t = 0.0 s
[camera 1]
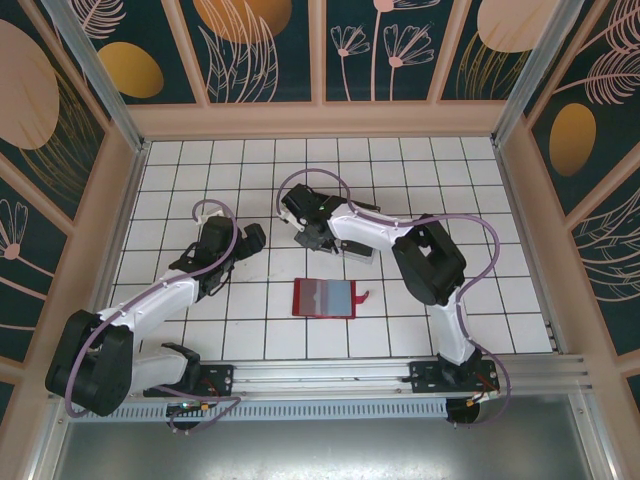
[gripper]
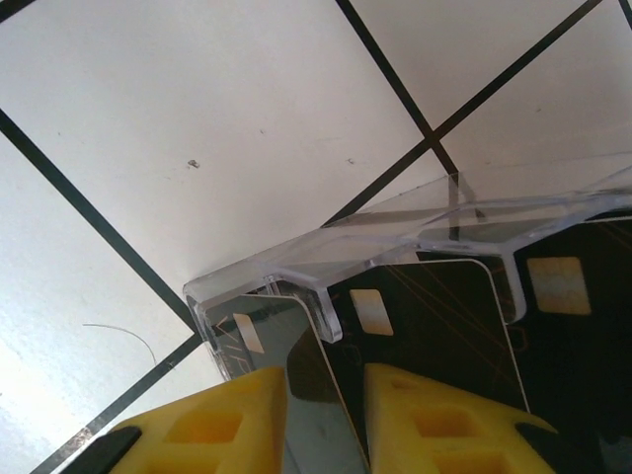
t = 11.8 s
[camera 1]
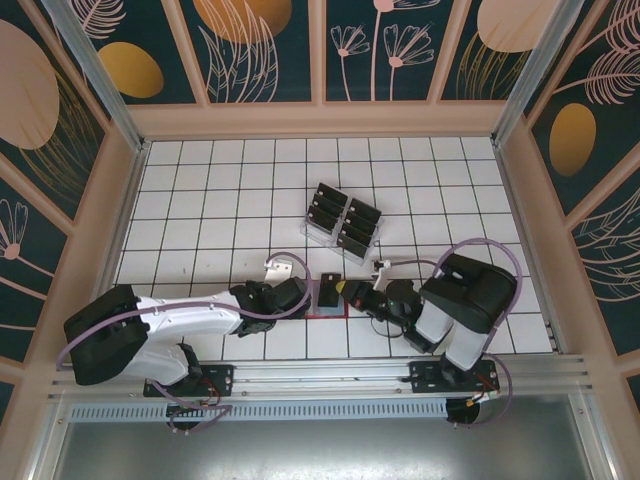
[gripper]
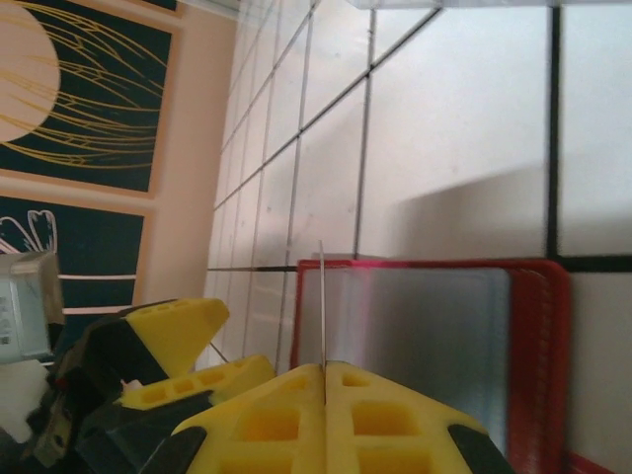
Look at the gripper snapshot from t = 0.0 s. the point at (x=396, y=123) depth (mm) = 132
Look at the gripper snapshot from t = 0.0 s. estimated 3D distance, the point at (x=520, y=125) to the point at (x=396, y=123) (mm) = 52
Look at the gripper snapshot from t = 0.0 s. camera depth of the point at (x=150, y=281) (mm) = 116
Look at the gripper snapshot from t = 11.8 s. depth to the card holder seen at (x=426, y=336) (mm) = 129
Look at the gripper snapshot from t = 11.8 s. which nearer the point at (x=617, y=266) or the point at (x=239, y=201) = point at (x=617, y=266)
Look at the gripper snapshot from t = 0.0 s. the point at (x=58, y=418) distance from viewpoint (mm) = 113
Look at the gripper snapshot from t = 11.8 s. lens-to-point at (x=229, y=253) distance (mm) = 486
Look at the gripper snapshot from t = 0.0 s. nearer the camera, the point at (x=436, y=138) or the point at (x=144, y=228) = point at (x=144, y=228)
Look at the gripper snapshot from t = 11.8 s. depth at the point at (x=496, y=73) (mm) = 119
